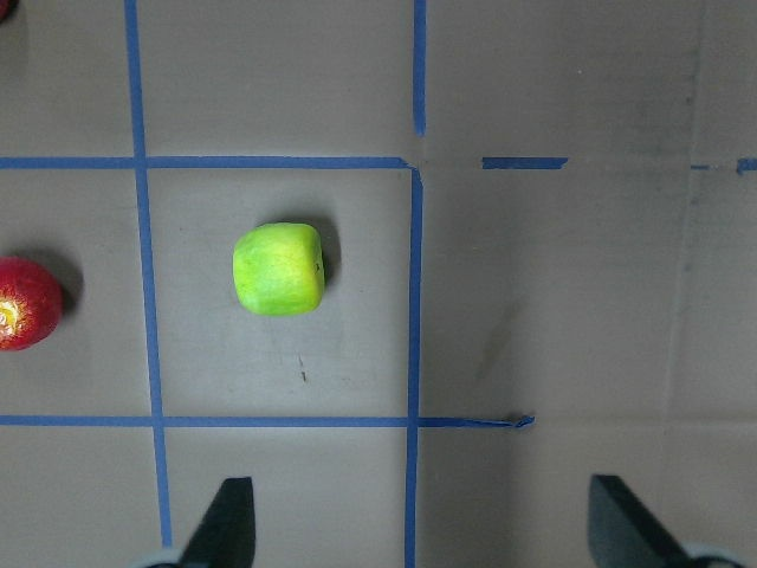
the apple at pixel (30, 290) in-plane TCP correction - Left 295 millimeters / up 24 millimeters
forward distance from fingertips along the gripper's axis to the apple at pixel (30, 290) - 283 millimeters
